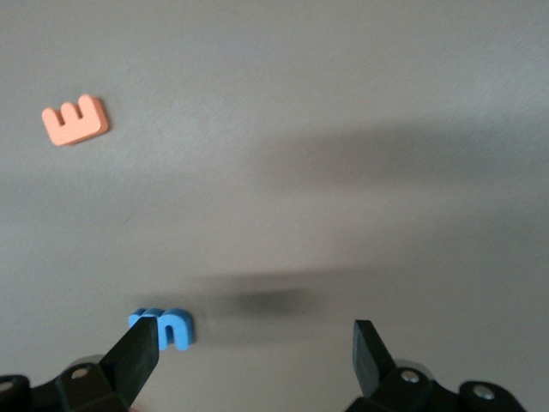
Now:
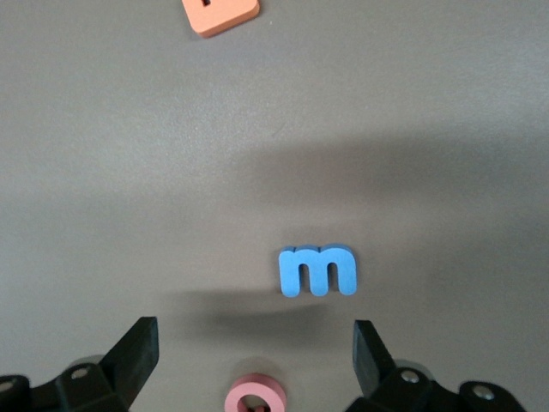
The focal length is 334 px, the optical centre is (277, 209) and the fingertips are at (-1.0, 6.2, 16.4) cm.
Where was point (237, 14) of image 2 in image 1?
[87, 133]
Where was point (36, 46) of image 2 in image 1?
out of view
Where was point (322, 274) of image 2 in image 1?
[162, 334]
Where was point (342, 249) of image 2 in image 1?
[176, 315]
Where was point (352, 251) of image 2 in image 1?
[186, 314]
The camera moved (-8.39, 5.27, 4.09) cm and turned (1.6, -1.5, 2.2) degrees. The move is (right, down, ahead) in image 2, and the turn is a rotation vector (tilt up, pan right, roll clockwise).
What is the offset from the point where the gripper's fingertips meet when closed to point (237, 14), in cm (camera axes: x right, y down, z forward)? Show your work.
Match in image 1: (87, 133)
Lens distortion: small
With the camera's turn undone = (87, 133) rotated by (-1.6, 1.5, -2.2) degrees = (97, 151)
Disparity in x = 97 - 237 = -140 px
Pixels from centre = 97 - 277 = -180 px
Depth = (focal length * move right - pixels from centre * move ahead) / disparity = (334 * (-8.39) - (-180) * 4.09) / (-140) = (-2802.26 - (-736.2)) / (-140) = -2066.06 / (-140) = 14.8 cm
Right of the camera = (x - centre x) * depth / focal length = (237 - 277) * 14.8 / 334 = -1.8 cm
Down from the camera = (y - centre y) * depth / focal length = (14 - 209) * 14.8 / 334 = -8.6 cm
Offset = (right, down, depth) - fingertips = (-1.8, -8.6, 14.8) - (-1.0, 6.2, 16.4) = (-0.8, -14.8, -1.6) cm
Would closing now pinch that exact spot? no
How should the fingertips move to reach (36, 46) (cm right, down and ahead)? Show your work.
Match in image 1: out of view, so can't triangulate
Depth by eye ≈ 16.3 cm
Right of the camera = (x - centre x) * depth / focal length = (36 - 277) * 16.3 / 334 = -11.8 cm
Down from the camera = (y - centre y) * depth / focal length = (46 - 209) * 16.3 / 334 = -8.0 cm
Offset = (right, down, depth) - fingertips = (-11.8, -8.0, 16.3) - (-1.0, 6.2, 16.4) = (-10.8, -14.2, -0.1) cm
Would closing now pinch that exact spot? no
